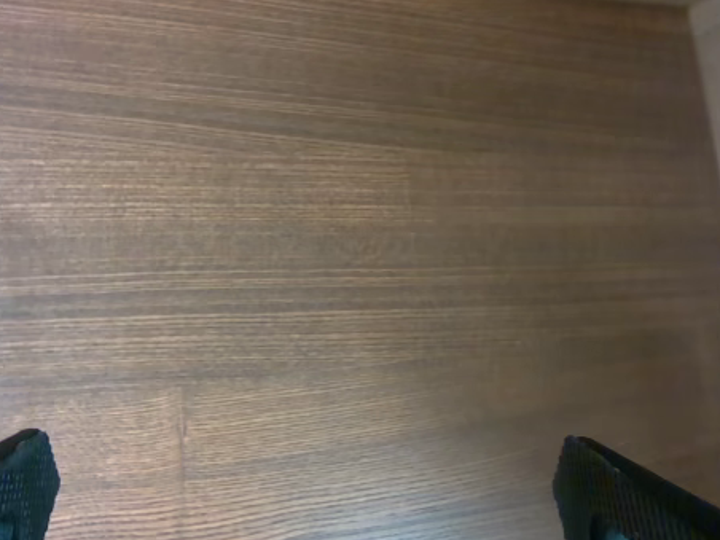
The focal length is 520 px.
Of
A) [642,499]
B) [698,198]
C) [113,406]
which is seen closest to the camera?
[642,499]

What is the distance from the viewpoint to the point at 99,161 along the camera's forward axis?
11.92 inches

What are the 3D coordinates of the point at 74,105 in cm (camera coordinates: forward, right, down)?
(30.1, -17.7, -10.2)

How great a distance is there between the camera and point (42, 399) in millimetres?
274

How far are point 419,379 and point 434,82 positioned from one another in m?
0.224

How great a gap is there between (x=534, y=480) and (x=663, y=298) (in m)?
0.193

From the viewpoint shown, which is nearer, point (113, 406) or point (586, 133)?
point (113, 406)

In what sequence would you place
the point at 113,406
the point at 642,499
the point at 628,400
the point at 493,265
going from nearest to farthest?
the point at 642,499, the point at 113,406, the point at 493,265, the point at 628,400

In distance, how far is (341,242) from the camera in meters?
0.356

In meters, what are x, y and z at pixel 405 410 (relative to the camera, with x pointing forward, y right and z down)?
(0.357, 0.030, 0.095)

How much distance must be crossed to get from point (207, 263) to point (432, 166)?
181 mm

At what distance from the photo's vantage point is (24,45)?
29.5 cm

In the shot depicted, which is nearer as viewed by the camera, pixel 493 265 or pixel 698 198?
pixel 493 265

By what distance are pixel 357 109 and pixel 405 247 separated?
10.6 centimetres

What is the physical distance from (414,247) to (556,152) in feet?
0.514

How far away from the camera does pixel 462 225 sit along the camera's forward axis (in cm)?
39.4

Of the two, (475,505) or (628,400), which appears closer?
(475,505)

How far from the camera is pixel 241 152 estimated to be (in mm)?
338

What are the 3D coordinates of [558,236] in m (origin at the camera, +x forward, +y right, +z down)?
(0.426, 0.155, -0.027)

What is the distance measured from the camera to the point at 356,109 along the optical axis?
37.5cm

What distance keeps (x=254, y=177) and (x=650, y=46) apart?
1.295ft

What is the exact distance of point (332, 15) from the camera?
37.8 centimetres

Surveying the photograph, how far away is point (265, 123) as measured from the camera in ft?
1.138
